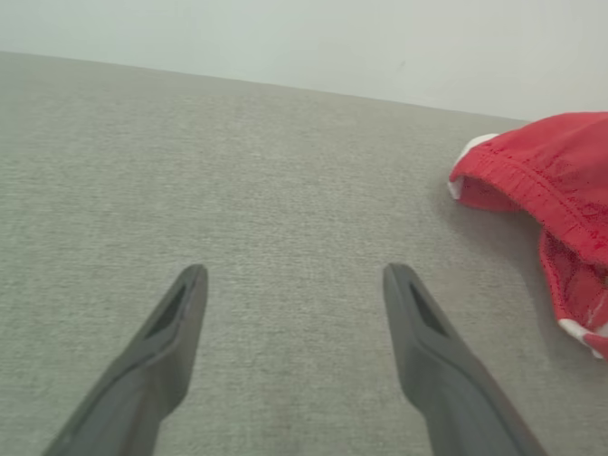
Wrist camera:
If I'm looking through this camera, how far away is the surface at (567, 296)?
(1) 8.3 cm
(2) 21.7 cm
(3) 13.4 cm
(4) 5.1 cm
2
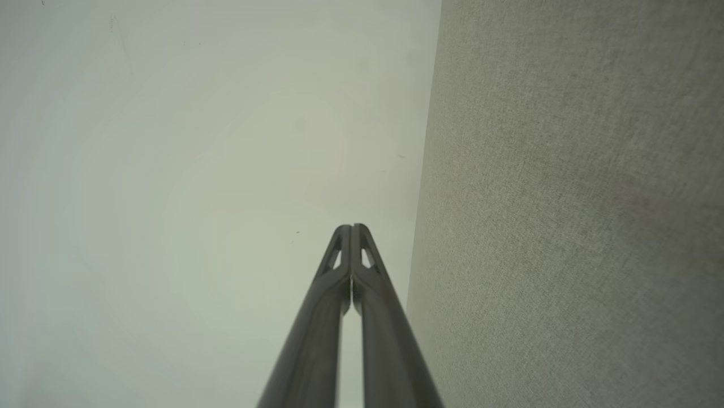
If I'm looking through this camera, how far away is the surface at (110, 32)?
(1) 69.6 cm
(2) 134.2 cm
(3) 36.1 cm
3
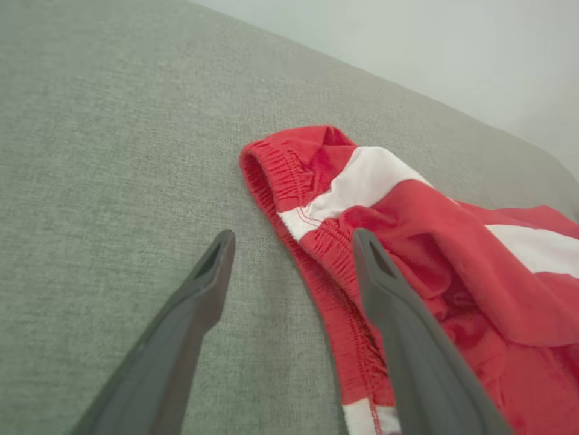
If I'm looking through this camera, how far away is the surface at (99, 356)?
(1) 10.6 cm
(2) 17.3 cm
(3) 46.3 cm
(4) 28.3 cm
1
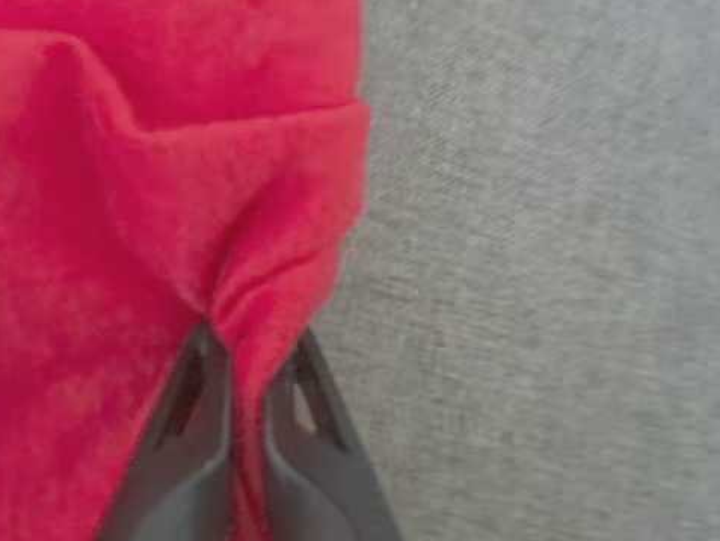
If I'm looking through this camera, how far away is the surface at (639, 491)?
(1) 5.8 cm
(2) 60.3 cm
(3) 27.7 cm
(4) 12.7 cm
4
